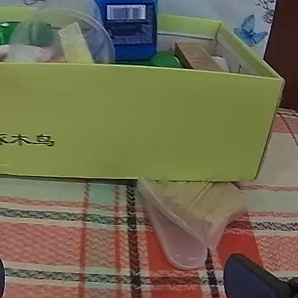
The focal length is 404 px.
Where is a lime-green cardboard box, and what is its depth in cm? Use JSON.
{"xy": [80, 118], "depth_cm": 26.4}
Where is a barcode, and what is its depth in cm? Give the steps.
Location: (127, 12)
Endpoints: (106, 12), (145, 12)
Size in the image = 145 - 106 = 39 px
True size: about 3.1 cm
Depth = focal length * true size / size in the image = 404 * 3.1 / 39 = 32.1 cm
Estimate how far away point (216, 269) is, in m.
0.255
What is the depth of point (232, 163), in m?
0.293
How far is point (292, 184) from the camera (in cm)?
33.1
